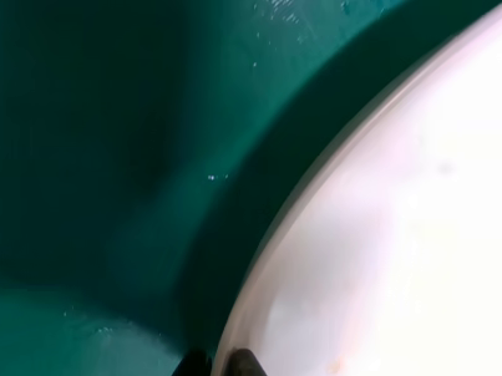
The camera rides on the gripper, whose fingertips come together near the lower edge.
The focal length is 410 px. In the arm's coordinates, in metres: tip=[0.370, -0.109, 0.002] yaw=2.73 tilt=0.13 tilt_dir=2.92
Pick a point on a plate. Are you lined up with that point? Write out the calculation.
Plate: pixel (442, 250)
Spot straight below the gripper: (215, 364)
Gap right in the image ≈ 0.056 m
Gap up in the image ≈ 0.025 m
Image right, in the arm's axes = (cos(yaw), sin(yaw)) = (cos(2.73), sin(2.73)) = (-0.916, 0.400)
Image up, in the arm's axes = (-sin(yaw), cos(yaw)) = (-0.400, -0.916)
Move = gap right · image right + gap up · image up = 0.056 · (-0.916, 0.400) + 0.025 · (-0.400, -0.916) = (-0.061, -0.001) m
Goal = tip + move = (0.370, -0.109) + (-0.061, -0.001) = (0.309, -0.110) m
Distance to move = √((-0.061)² + (-0.001)²) = 0.061 m
Lined up (within 0.02 m)? 0.061 ≥ 0.02, so no
